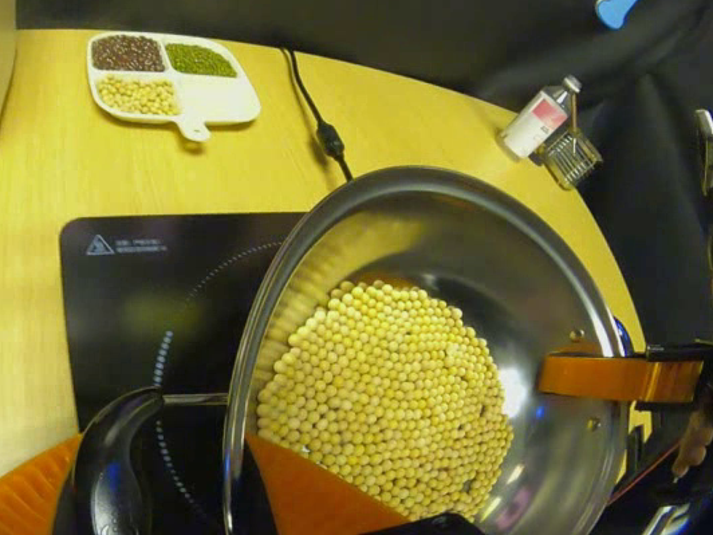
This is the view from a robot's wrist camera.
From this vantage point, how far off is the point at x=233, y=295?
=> About 0.203 meters.
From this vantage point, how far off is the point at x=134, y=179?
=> About 0.256 meters.
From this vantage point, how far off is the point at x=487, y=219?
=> About 0.239 meters.
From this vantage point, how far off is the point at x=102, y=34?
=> About 0.306 meters.
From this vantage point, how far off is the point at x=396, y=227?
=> About 0.225 meters.
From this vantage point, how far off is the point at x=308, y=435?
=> About 0.178 meters.
